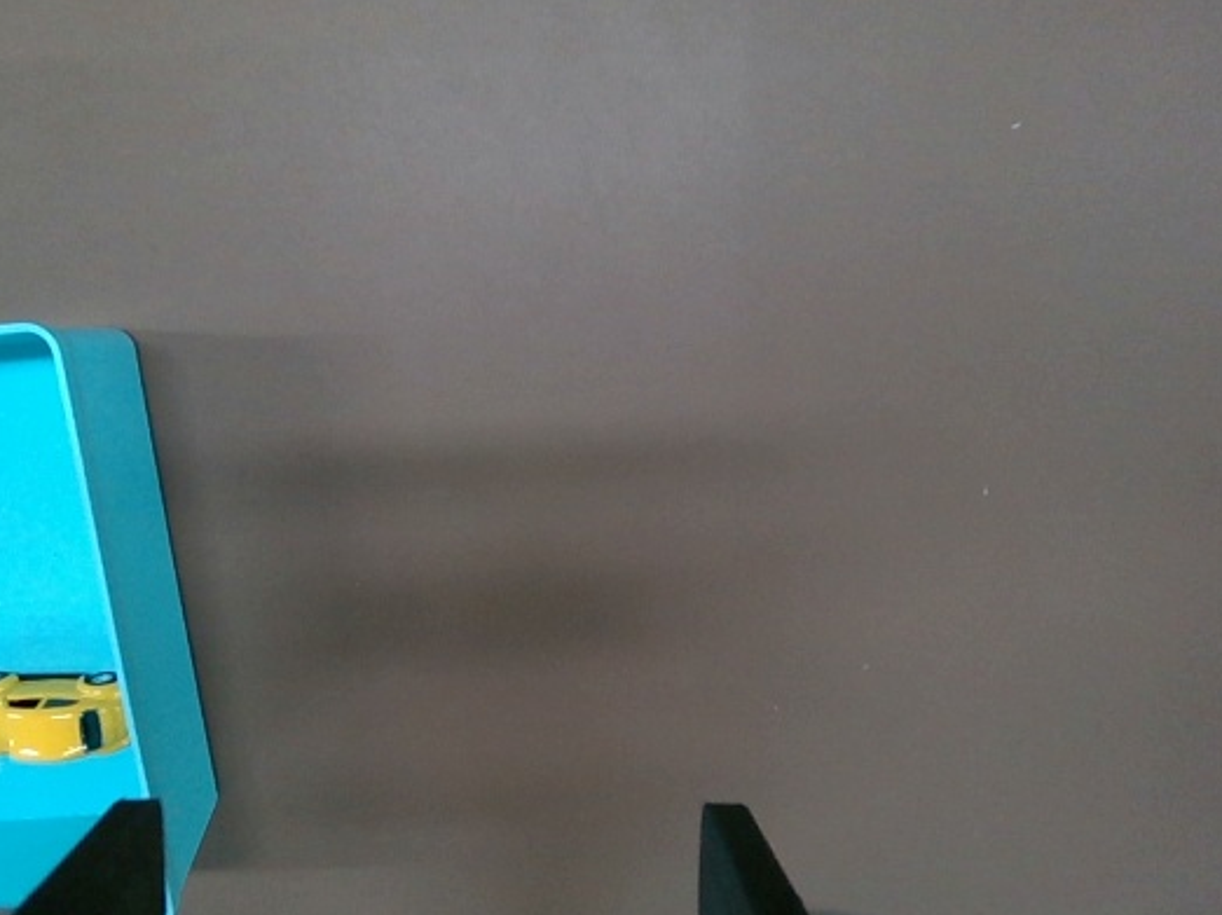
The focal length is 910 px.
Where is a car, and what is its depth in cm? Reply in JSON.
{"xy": [45, 719], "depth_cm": 51.4}
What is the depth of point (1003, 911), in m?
0.568
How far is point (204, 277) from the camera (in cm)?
49.2
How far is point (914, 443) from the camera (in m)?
0.500
